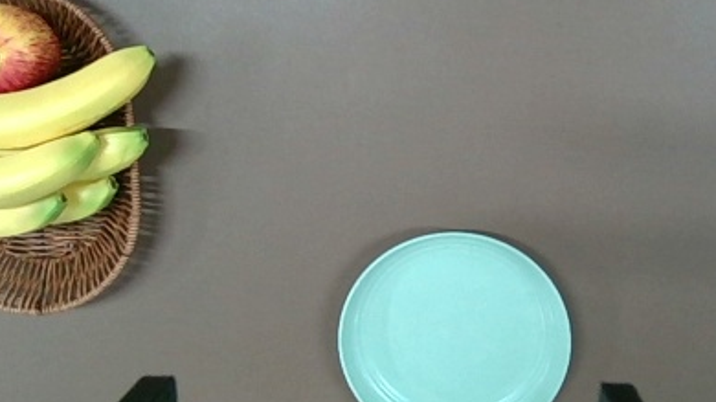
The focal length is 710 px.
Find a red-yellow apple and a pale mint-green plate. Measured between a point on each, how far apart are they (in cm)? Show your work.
Red-yellow apple: pixel (4, 46), depth ≈ 53.6 cm
Pale mint-green plate: pixel (454, 312), depth ≈ 62.5 cm
Difference in the image plane ≈ 40.9 cm
Depth difference = 62.5 - 53.6 = 8.9 cm
Straight-line distance = √(difference in the image plane² + depth difference²) = √(40.9² + 8.9²) = 41.9 cm
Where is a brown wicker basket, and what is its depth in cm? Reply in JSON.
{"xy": [26, 267], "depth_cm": 62.1}
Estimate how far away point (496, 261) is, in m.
0.613
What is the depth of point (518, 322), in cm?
62.3
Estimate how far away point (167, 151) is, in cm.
61.4
